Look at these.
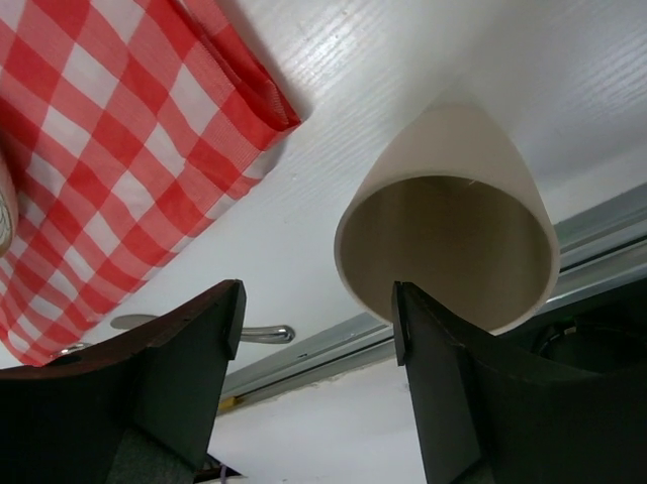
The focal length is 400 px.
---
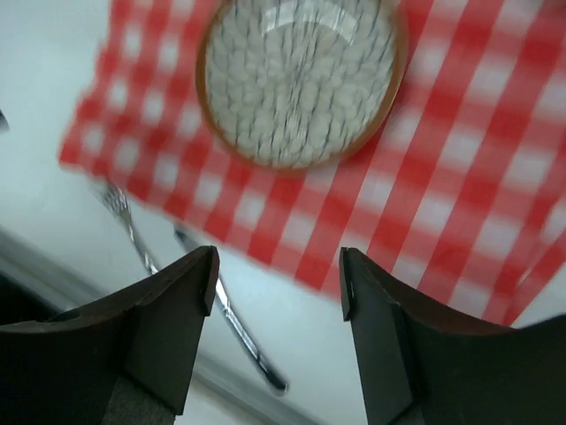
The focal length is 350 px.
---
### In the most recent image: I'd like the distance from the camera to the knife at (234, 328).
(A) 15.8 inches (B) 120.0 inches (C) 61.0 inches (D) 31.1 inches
A

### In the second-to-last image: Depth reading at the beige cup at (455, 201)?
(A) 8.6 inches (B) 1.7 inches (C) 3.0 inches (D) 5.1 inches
A

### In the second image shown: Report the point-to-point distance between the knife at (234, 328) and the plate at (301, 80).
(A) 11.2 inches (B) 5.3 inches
A

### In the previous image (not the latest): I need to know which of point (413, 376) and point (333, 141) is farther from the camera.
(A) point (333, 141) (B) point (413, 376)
A

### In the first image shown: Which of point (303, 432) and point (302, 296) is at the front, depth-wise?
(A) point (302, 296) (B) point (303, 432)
A

